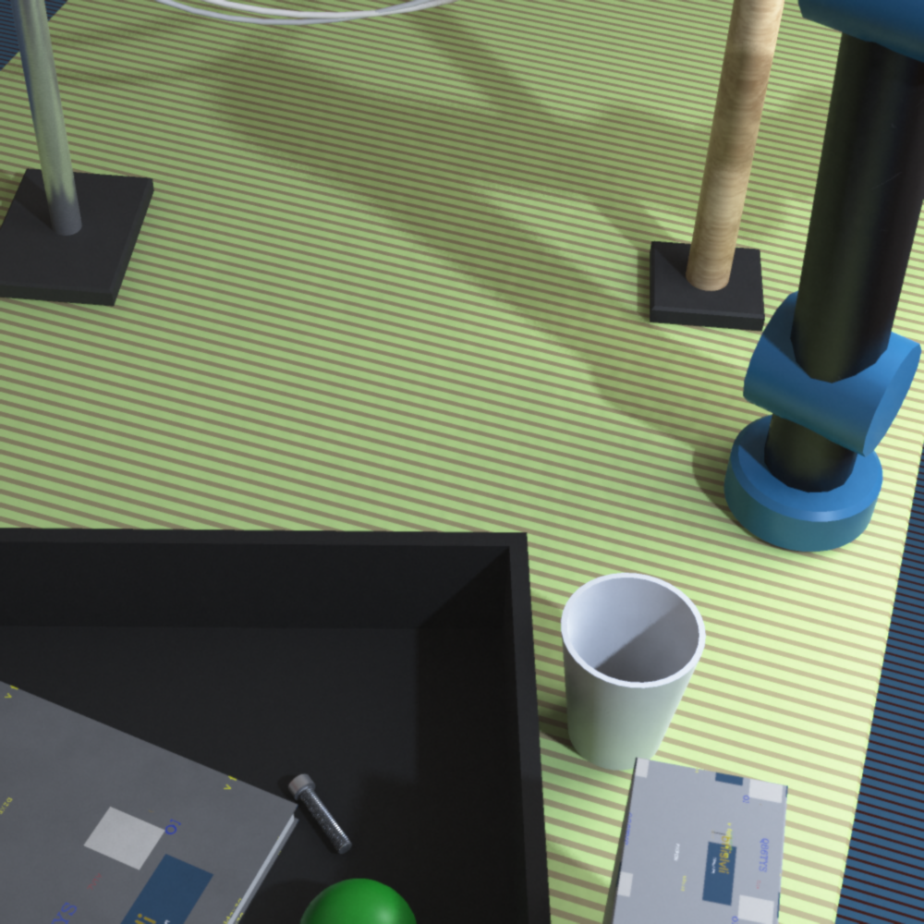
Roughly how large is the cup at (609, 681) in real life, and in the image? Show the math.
Real size: about 10.4 cm
Opposite edges: (578, 752), (656, 578)
Size in the image = sqrt((656 - 578)^2 + (752 - 578)^2) = 191 px
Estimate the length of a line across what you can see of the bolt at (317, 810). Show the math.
Real size: about 4.8 cm
Opposite edges: (295, 777), (345, 852)
Size in the image = sqrt((345 - 295)^2 + (852 - 777)^2) = 90 px
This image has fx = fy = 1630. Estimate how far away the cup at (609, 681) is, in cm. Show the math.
Distance from the camera = focal length * real size / size in the image = 1630 * 10.4 / 191 = 88.8 cm
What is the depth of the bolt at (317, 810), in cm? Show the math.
Distance from the camera = focal length * real size / size in the image = 1630 * 4.8 / 90 = 86.9 cm
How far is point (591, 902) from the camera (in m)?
0.807
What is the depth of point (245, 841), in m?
0.803
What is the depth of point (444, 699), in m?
0.884
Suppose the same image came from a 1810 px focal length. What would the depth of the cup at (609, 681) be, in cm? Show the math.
Distance from the camera = focal length * real size / size in the image = 1810 * 10.4 / 191 = 98.6 cm
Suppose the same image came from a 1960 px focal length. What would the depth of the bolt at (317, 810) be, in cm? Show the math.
Distance from the camera = focal length * real size / size in the image = 1960 * 4.8 / 90 = 104.5 cm
